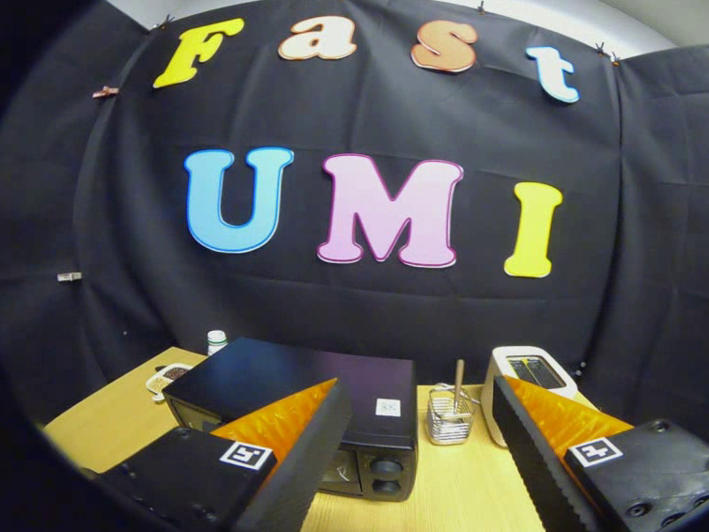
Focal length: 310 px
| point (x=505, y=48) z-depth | 723 millimeters |
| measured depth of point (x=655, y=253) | 660 millimeters |
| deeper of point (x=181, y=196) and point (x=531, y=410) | point (x=181, y=196) |
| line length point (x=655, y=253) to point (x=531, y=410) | 1087 millimeters |
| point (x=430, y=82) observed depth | 762 millimeters |
